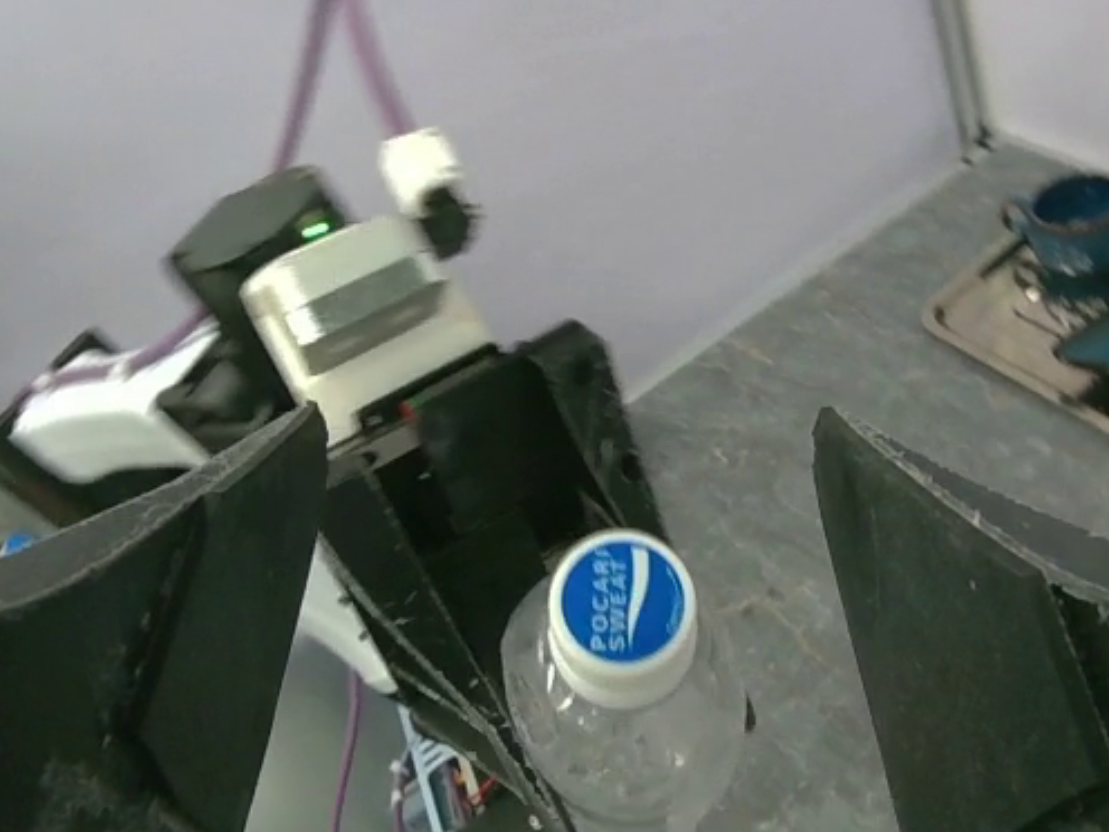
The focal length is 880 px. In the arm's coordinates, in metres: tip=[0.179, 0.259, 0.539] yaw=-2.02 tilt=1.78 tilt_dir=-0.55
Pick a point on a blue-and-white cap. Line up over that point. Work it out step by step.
Blue-and-white cap: pixel (622, 593)
Where the gripper would land: (668, 586)
Offset right in the image ≈ -0.010 m
Offset up in the image ≈ 0.000 m
Image right, in the arm's axes = (cos(yaw), sin(yaw)) = (cos(-2.02), sin(-2.02)) = (-0.434, -0.901)
Image up, in the arm's axes = (-sin(yaw), cos(yaw)) = (0.901, -0.434)
Move = offset right · image right + offset up · image up = -0.010 · (-0.434, -0.901) + 0.000 · (0.901, -0.434) = (0.004, 0.009) m
New position = tip + move = (0.179, 0.259) + (0.004, 0.009) = (0.183, 0.268) m
Distance to move = √(0.004² + 0.009²) = 0.010 m
Lined up before the move (within 0.02 m)? 0.010 < 0.02, so yes
